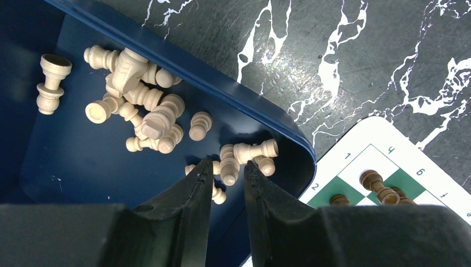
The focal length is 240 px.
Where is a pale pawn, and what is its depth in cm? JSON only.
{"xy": [56, 66], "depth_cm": 15.3}
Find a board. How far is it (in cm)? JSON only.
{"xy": [373, 147], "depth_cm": 19.3}
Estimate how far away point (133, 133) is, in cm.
18.8
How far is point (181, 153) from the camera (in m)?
0.195
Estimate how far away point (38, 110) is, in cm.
18.1
